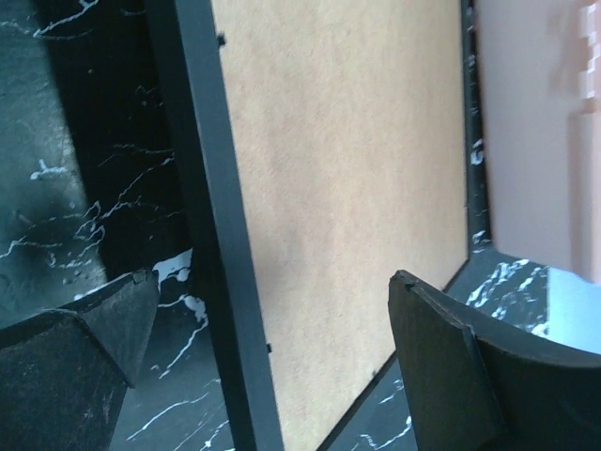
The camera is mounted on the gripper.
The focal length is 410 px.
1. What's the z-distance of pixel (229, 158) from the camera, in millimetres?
About 156 mm.
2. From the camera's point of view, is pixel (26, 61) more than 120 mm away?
Yes.
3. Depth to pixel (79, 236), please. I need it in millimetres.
About 208 mm.
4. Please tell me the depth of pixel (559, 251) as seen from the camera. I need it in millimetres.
About 397 mm.
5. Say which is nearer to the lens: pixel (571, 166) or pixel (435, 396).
Pixel (435, 396).
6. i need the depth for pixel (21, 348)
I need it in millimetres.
About 74 mm.
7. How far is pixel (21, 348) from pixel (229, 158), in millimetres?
About 99 mm.
